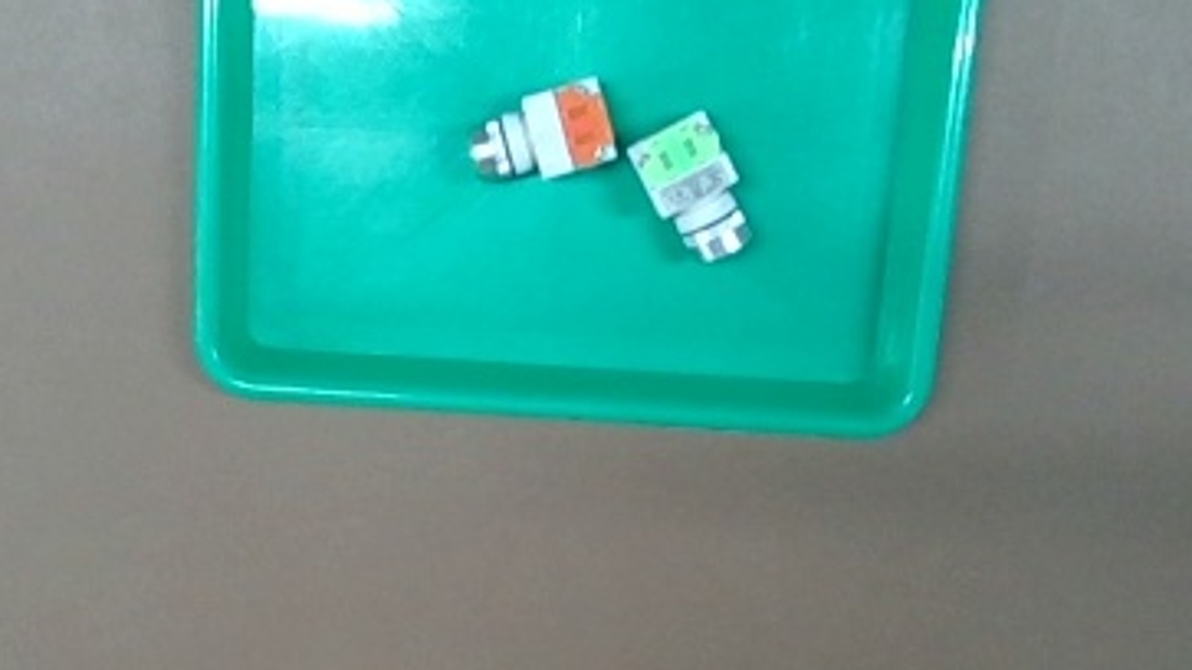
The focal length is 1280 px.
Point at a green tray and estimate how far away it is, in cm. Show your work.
Pixel: (589, 392)
Endpoints: (193, 119), (968, 147)
Size in the image = √((968 − 193)² + (147 − 119)²) = 776 px
Actual size ≈ 34.3 cm
Distance from the camera = focal length × actual size / size in the image = 1280 × 34.3 / 776 = 56.6 cm
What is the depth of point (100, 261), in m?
0.616
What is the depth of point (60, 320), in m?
0.623
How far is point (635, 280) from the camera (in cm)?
59.5
